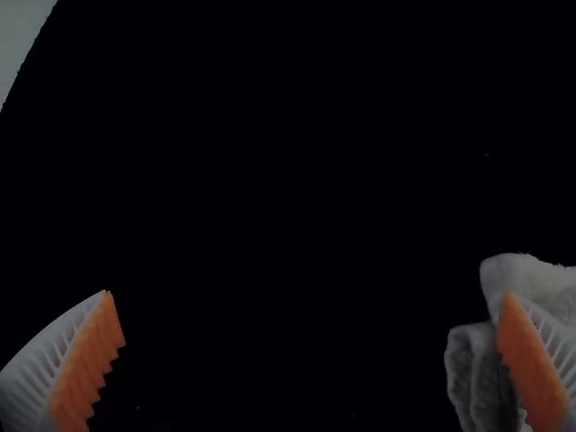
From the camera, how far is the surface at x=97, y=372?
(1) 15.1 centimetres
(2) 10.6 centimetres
2
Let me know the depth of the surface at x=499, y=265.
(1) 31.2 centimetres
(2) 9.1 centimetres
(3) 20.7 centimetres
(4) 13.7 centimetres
3
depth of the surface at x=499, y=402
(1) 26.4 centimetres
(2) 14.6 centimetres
2
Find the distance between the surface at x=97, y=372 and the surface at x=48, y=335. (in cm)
1.6 centimetres
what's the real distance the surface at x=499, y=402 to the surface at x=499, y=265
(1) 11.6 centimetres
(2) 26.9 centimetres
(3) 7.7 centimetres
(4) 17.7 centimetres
3
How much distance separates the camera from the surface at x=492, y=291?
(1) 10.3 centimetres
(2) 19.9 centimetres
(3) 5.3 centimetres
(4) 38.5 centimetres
2
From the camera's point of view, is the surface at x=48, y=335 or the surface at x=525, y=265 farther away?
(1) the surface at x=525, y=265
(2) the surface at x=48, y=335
1
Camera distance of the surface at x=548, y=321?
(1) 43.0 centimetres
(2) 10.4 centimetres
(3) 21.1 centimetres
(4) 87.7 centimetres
2
